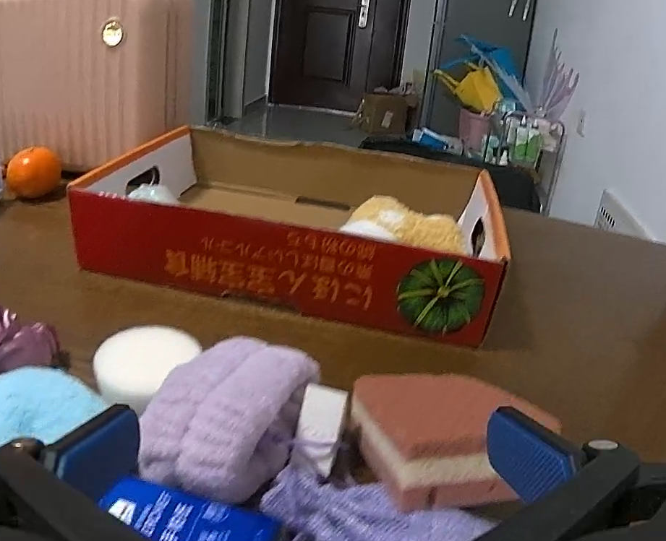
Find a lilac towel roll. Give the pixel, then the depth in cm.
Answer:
(228, 413), 22.1 cm

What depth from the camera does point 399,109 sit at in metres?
4.170

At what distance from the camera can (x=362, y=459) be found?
0.858 feet

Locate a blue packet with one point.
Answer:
(184, 529)

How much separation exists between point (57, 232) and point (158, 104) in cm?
19.1

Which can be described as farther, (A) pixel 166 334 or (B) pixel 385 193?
(B) pixel 385 193

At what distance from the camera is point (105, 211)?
37.4 cm

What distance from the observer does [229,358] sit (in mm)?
255

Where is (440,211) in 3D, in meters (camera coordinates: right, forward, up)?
(0.113, 0.558, 0.062)

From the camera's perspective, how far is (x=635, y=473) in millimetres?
77

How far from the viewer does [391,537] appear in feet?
0.591

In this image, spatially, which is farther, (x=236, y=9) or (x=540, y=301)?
(x=236, y=9)

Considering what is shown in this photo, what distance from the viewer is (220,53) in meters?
3.645

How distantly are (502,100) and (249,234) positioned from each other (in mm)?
2151

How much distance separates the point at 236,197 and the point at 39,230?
214 millimetres

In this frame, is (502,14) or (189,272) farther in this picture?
(502,14)

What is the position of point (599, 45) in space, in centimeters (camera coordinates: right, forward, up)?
(92.3, 158.3, 77.9)

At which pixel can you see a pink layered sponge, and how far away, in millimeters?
(430, 435), 194 millimeters

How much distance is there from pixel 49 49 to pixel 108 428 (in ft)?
1.859

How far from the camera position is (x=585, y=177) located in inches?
65.06
